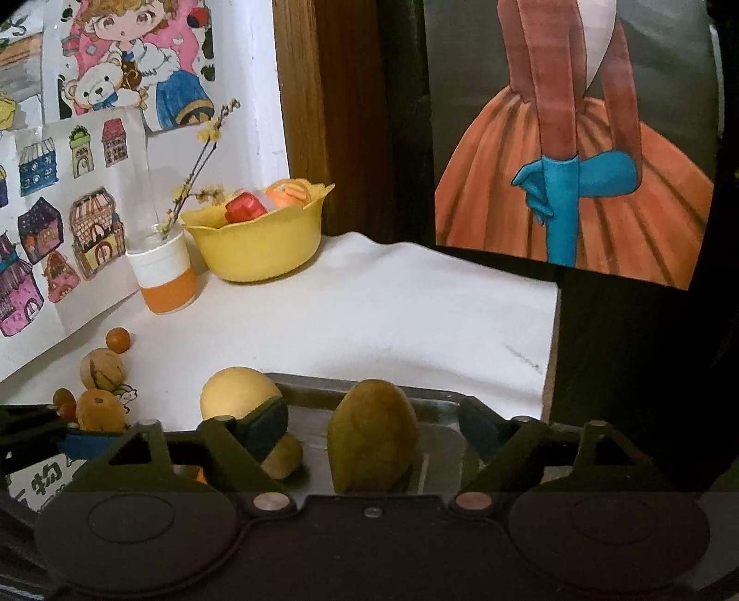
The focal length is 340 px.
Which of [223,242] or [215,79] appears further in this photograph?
[215,79]

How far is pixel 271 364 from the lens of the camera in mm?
301

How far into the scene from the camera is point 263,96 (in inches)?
18.83

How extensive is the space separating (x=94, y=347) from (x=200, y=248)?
0.196 metres

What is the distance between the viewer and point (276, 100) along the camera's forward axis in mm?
478

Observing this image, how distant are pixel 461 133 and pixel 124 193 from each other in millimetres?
579

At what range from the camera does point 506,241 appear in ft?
2.159

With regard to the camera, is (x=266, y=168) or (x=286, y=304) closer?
(x=286, y=304)

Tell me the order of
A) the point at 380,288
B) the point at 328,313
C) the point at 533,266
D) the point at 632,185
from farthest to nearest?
the point at 533,266, the point at 632,185, the point at 380,288, the point at 328,313

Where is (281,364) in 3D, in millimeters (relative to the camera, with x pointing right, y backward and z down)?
(-82, -300, 41)

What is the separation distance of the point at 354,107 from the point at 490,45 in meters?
0.285

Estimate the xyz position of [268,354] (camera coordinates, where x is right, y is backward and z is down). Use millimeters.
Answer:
(-98, -313, 33)

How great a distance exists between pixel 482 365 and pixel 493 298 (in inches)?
4.56

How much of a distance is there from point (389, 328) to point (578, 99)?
21.30 inches

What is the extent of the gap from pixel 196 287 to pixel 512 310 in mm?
395

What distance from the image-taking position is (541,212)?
0.591m

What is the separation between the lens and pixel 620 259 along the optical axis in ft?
1.830

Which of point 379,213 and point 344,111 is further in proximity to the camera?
point 379,213

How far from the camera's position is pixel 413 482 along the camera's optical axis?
18.8 centimetres

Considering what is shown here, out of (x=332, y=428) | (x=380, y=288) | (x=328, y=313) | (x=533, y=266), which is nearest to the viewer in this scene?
(x=332, y=428)

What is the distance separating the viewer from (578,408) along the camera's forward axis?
2.597 ft

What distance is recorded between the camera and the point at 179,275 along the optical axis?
382mm

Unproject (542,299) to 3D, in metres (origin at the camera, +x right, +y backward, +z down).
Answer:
(0.192, -0.360, -0.023)
